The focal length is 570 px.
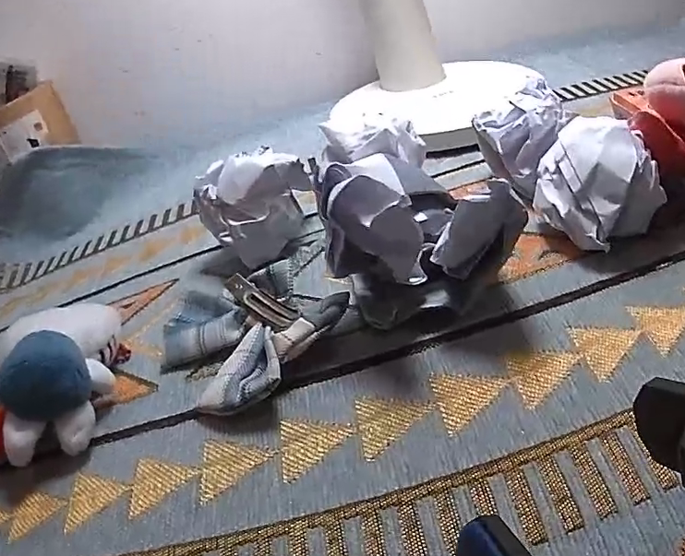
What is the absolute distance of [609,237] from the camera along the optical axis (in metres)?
0.223

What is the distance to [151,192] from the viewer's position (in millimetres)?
409

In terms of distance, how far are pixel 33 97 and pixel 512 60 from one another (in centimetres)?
38.1

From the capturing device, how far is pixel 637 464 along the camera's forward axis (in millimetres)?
136

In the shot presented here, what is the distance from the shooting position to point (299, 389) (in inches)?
7.67

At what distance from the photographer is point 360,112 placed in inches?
14.89

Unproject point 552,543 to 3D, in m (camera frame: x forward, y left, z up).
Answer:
(0.125, -0.056, -0.063)

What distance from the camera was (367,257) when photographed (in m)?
0.191

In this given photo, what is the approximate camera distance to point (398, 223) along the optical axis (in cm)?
17.5

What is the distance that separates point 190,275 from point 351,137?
0.353 ft

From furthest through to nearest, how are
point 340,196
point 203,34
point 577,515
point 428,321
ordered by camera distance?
point 203,34
point 428,321
point 340,196
point 577,515

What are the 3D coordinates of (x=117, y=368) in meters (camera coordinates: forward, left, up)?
(0.233, 0.098, -0.039)

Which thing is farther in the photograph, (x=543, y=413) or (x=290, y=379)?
(x=290, y=379)

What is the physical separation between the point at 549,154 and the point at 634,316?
7.7 cm

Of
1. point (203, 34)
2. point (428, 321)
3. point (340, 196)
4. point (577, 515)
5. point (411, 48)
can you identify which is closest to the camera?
point (577, 515)

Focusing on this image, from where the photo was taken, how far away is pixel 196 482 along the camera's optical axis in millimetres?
168

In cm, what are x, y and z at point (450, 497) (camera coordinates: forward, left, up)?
(14.4, -3.1, -5.8)

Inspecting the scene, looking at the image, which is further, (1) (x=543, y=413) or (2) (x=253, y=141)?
(2) (x=253, y=141)

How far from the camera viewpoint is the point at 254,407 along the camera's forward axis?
0.633 ft

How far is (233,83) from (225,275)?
8.95 inches

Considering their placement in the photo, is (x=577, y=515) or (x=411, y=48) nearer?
(x=577, y=515)

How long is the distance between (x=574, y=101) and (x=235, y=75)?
25.9 centimetres

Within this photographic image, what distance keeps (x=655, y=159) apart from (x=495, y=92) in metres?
0.169
